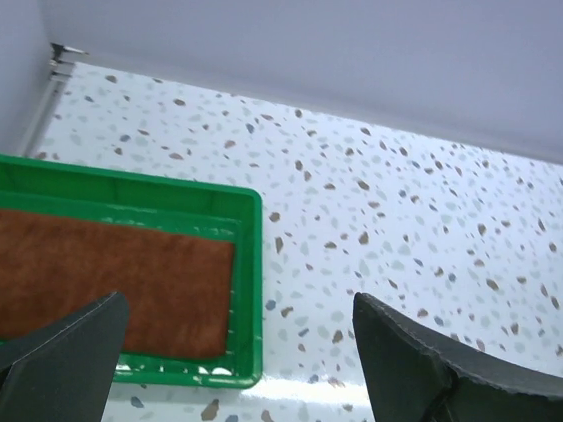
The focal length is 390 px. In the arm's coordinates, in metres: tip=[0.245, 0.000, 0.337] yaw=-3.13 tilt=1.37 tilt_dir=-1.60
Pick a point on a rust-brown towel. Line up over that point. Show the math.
Rust-brown towel: at (36, 267)
Going straight down, the gripper lands at: (186, 404)
Offset right in the image ≈ -0.182 m
Offset up in the image ≈ 0.137 m
Image right, in the arm's axes = (cos(yaw), sin(yaw)) = (cos(-3.13), sin(-3.13)) = (-1.000, -0.012)
Image up, in the arm's axes = (-sin(yaw), cos(yaw)) = (0.012, -1.000)
Move = offset right × image right + offset up × image up = -0.182 × (-1.000, -0.012) + 0.137 × (0.012, -1.000) = (0.184, -0.135) m
New position = tip + move = (0.245, 0.000) + (0.184, -0.135) = (0.429, -0.135) m
Length of the move = √(0.184² + (-0.135)²) = 0.228 m
Lined up already (within 0.02 m)? 0.228 ≥ 0.02, so no
